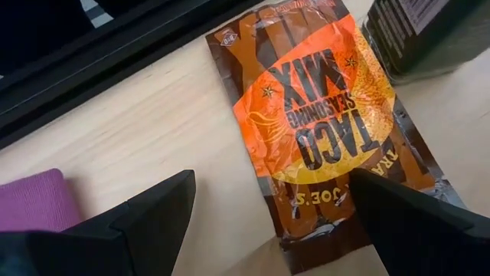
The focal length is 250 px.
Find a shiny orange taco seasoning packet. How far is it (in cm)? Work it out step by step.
Location: (325, 123)
Edge pixels: (250, 155), (392, 89)
Apparent size = √((392 - 250)² + (155 - 89)²) = 157 px
Physical size ≈ 7.0 cm
Depth = focal length · physical size / apparent size = 250 · 7.0 / 157 = 11.1 cm
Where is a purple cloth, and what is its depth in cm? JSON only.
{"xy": [38, 206], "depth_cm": 10.0}
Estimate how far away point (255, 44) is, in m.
0.118
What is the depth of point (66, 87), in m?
0.123
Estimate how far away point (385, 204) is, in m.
0.081
